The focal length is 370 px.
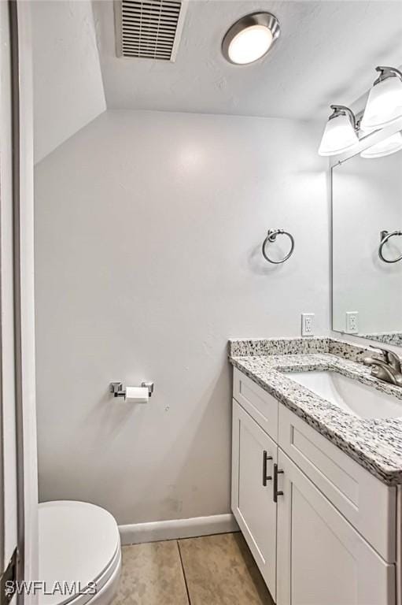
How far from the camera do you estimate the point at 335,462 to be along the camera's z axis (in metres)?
0.98

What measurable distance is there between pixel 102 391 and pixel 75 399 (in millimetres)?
135

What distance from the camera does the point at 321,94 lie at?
1692 millimetres

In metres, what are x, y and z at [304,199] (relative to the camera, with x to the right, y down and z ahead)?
(0.56, -0.55, 1.96)

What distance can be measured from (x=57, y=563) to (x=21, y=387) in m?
1.05

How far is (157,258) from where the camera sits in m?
1.84

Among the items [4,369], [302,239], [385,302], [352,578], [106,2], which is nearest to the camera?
[4,369]

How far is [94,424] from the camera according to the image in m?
1.82

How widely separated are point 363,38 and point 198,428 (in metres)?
1.81

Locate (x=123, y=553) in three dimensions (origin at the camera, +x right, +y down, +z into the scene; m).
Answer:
(-0.38, 1.21, 1.78)

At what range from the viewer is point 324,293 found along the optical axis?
2008 mm

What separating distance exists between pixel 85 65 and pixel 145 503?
197 centimetres

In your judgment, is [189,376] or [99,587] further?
[189,376]

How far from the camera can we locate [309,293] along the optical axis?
1.99 meters

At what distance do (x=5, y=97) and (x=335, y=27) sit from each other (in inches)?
50.1

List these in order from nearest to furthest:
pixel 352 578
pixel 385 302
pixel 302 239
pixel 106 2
pixel 352 578 < pixel 106 2 < pixel 385 302 < pixel 302 239

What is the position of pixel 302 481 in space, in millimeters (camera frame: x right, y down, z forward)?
(322, 567, 1163)

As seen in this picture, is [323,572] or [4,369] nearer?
[4,369]

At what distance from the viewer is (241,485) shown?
1783mm

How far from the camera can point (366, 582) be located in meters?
0.84

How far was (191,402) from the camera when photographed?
1906 mm

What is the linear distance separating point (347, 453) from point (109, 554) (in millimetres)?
880
